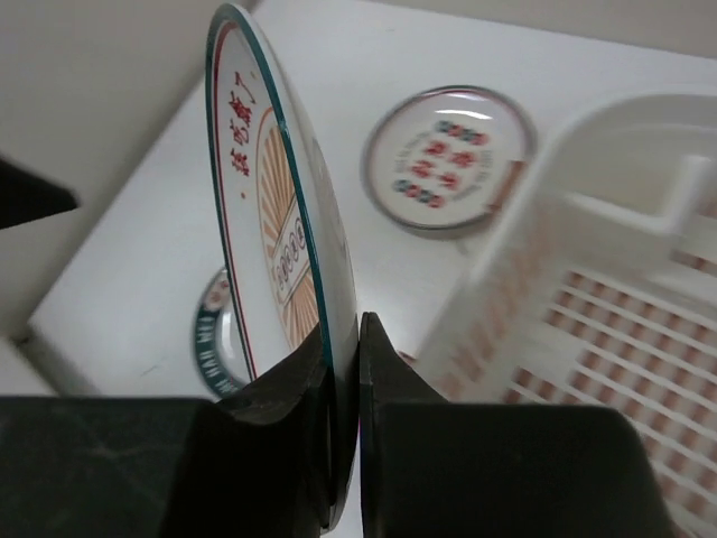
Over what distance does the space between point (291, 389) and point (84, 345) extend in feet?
2.208

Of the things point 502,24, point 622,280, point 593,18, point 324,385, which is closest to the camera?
point 324,385

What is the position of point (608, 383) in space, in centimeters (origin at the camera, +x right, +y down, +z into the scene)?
(21.4, 10.5, 38.7)

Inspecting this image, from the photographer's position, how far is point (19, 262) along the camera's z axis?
65.6 centimetres

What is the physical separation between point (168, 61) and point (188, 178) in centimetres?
21.5

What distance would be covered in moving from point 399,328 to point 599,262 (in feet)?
0.684

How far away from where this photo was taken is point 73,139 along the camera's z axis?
0.648 metres

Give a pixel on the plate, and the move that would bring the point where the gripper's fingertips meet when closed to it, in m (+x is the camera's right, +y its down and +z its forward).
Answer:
[275,235], offset (-0.040, -0.034, 0.066)

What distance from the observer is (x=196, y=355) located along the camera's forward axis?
0.530m

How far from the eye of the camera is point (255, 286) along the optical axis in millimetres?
249

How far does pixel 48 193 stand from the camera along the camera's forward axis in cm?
28.8

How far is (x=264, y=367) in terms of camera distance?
244 millimetres

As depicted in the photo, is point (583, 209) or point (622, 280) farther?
point (622, 280)

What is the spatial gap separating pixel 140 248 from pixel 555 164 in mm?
581

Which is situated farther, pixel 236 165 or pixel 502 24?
pixel 502 24

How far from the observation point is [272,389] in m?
0.081

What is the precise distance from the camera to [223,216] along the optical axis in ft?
0.852

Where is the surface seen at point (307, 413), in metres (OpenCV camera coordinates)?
(-0.010, 0.023, 0.069)
